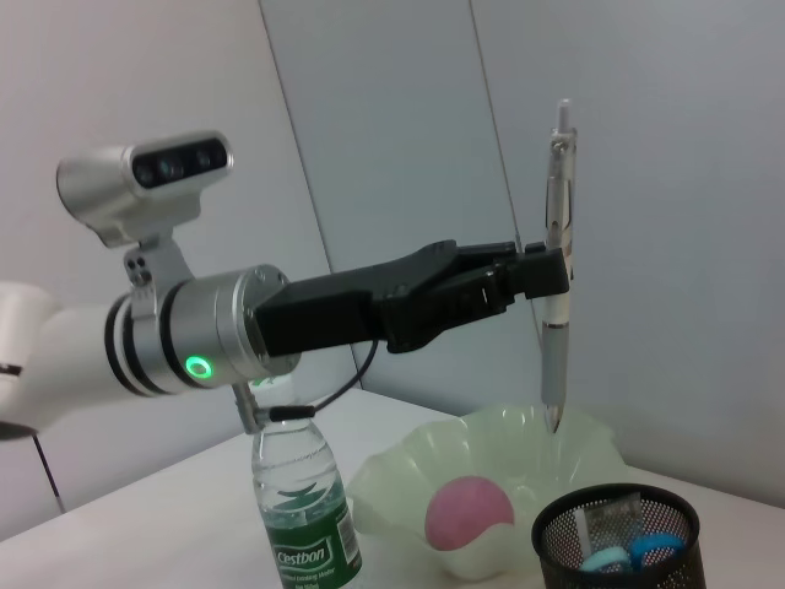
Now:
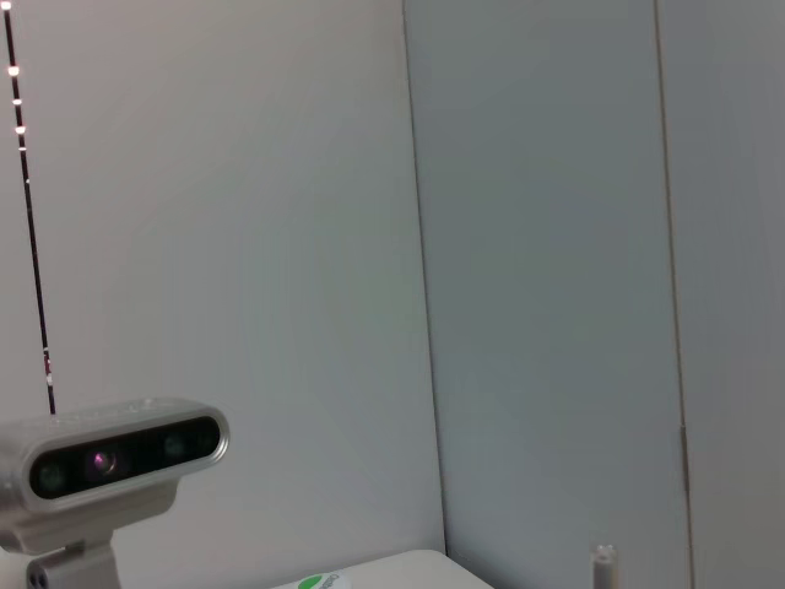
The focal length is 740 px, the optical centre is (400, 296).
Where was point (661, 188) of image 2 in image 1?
[474, 50]
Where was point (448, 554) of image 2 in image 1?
[363, 390]
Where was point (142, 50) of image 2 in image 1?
out of view
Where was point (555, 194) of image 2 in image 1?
[397, 67]
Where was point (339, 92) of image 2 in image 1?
out of view
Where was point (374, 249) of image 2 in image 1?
[251, 141]
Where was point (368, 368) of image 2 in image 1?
[267, 248]
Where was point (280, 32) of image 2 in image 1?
out of view
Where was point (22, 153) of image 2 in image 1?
out of view
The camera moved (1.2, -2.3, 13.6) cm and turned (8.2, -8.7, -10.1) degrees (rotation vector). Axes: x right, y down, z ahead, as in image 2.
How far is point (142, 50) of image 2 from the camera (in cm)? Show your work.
Match in image 1: out of view, so can't triangulate
Depth by eye ≈ 74.5 cm
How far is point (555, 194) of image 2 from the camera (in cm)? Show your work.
Match in image 1: (397, 67)
Lens distortion: small
Without the rotation = (397, 67) rotated by (-8.2, 8.7, 10.1) degrees = (539, 189)
Shift in x = 539 - 555 = -16 px
Pixels from centre = 539 - 400 = 139 px
Depth = (focal length · move right - pixels from centre · move ahead) / shift = (740 · 1.2 - 139 · 13.6) / (-16) = (888 - 1890.4) / (-16) = -1002.4 / (-16) = 62.6 cm
